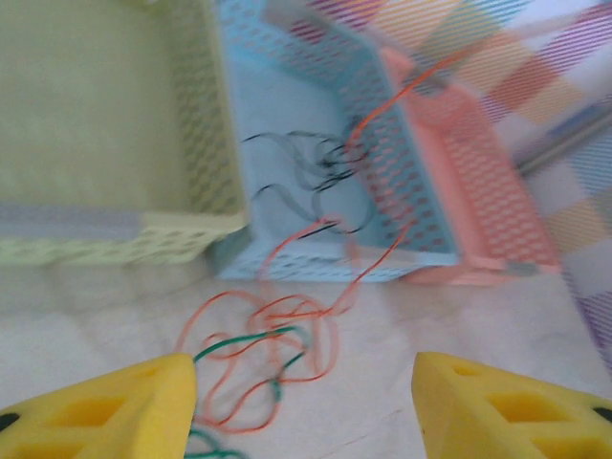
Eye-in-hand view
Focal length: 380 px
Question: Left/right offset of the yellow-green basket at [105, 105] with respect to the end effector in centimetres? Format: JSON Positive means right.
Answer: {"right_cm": -15.6}

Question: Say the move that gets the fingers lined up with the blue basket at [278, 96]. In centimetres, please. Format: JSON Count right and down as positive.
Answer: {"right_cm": -2.5, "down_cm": -2.2}

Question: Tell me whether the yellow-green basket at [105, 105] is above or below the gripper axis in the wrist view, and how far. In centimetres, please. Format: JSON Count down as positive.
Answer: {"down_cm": -3.2}

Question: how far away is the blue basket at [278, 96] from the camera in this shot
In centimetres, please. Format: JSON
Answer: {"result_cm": 43.1}

